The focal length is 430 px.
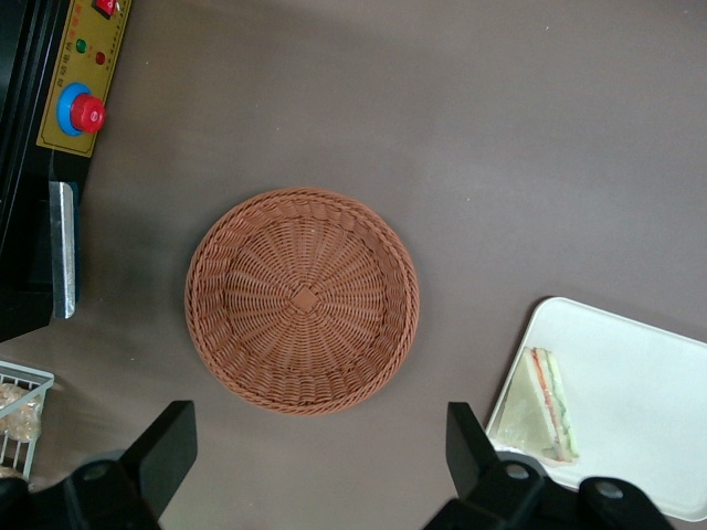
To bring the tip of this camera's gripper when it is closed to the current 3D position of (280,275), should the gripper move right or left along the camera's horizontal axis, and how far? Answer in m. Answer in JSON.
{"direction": "left", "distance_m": 0.089}

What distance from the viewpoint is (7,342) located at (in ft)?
1.959

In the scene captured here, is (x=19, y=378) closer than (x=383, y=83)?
No

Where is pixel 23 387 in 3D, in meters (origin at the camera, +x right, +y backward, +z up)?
(-0.464, -0.594, -0.162)

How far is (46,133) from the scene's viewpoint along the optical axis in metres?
0.447

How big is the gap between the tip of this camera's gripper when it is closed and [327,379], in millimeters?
430

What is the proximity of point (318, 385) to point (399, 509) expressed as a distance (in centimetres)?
24.8

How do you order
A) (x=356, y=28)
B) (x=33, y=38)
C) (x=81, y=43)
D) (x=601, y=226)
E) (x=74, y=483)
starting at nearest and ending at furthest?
(x=74, y=483) → (x=33, y=38) → (x=81, y=43) → (x=356, y=28) → (x=601, y=226)

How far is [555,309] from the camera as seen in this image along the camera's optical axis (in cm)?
59.6

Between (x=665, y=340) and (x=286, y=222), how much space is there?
0.558 metres

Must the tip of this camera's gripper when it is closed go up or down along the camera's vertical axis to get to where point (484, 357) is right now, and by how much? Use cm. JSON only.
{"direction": "down", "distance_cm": 7.1}

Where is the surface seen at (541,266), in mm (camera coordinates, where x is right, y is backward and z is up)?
(256, -589, 6)

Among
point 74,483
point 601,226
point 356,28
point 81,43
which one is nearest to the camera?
point 74,483

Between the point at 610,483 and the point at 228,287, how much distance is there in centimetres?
53.2

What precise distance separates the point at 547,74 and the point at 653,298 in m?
0.342

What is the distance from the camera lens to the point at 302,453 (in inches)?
24.82

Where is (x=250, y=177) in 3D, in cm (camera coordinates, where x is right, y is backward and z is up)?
(-14.0, -56.5, 12.4)

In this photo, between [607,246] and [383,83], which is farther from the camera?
[607,246]

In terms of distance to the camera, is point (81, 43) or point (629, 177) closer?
point (81, 43)

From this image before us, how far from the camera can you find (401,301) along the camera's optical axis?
0.550 meters

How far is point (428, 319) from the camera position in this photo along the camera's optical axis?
59.9 cm

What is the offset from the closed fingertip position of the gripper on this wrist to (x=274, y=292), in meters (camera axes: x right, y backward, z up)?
(-0.097, -0.411, 0.024)

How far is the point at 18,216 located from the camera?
443 millimetres

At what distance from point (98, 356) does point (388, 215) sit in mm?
452

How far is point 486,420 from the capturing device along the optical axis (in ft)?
2.050

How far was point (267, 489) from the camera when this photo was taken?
640mm

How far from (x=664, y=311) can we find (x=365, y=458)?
47.8 cm
